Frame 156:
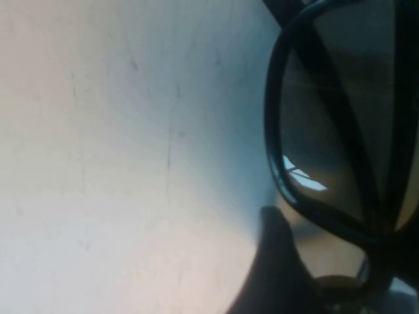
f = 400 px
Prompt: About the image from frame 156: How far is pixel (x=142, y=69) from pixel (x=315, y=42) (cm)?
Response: The 3D distance between pixel (x=142, y=69) and pixel (x=315, y=42) comes to 4.9 centimeters.

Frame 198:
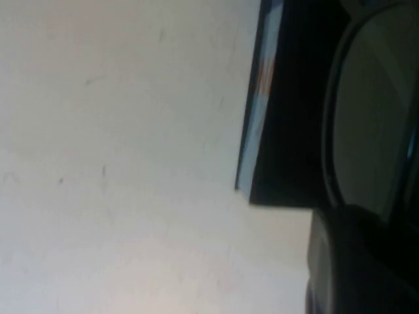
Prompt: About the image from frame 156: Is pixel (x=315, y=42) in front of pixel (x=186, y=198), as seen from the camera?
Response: yes

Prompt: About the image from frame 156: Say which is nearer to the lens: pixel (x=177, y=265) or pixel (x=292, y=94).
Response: In the depth comparison of pixel (x=177, y=265) and pixel (x=292, y=94), the closer one is pixel (x=292, y=94).

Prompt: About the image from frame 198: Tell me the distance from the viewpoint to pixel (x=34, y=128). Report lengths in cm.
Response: The distance from the camera to pixel (x=34, y=128) is 24.1 centimeters.

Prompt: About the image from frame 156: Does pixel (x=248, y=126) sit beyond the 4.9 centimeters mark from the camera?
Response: yes

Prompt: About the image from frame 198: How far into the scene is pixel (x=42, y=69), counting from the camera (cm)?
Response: From the lens, pixel (x=42, y=69) is about 23.6 centimeters away.

